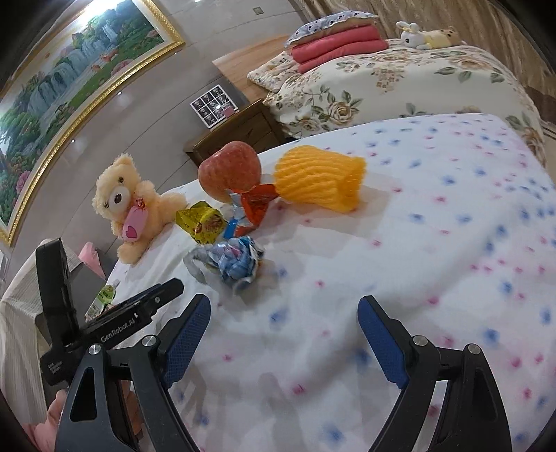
the red-yellow apple vs the point at (134, 206) nearer ... red-yellow apple
the yellow wrapper @ (203, 223) depth (cm) ... 23.3
distance camera to the point at (291, 118) (cm) ... 111.4
closest to lens, the point at (208, 184) or the tan teddy bear @ (132, 205) ... point at (208, 184)
d(the crumpled blue-white wrapper @ (233, 263), the point at (302, 126)) (cm) ... 114.2
